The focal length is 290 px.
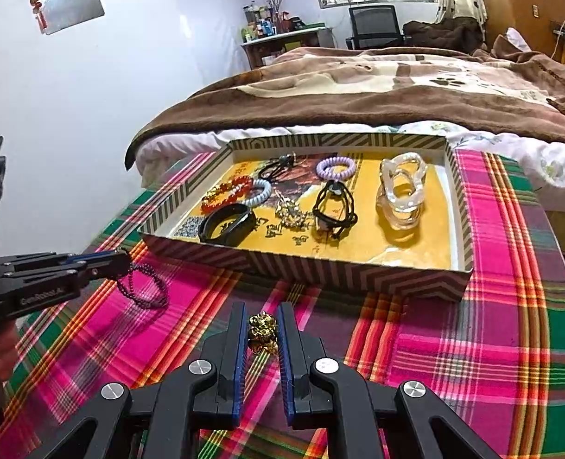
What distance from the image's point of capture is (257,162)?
0.428 meters

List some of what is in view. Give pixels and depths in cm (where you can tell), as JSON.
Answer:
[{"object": "striped tray", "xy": [354, 274], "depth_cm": 19.9}, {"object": "dark beaded bracelet", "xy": [143, 283]}, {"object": "gold chain", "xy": [261, 330]}]

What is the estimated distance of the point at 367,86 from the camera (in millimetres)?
814

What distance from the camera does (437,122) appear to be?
52.0cm

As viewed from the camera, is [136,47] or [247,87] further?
[136,47]

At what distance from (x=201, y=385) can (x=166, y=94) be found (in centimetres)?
189.3

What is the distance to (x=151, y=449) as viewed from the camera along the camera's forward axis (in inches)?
1.64

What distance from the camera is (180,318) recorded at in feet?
0.753

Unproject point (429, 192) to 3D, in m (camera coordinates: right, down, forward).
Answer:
(0.162, -0.041, 0.283)

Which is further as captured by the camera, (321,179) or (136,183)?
(136,183)

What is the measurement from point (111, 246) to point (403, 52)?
181.8 cm

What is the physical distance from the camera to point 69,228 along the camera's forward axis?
1.112 m

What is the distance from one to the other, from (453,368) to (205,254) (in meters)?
0.227

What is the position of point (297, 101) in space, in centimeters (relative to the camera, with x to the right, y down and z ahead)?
(5.0, -37.9, 78.6)

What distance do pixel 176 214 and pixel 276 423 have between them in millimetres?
276

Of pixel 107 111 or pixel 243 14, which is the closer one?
pixel 107 111

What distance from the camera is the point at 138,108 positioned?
1403 millimetres

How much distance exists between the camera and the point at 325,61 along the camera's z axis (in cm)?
113.4
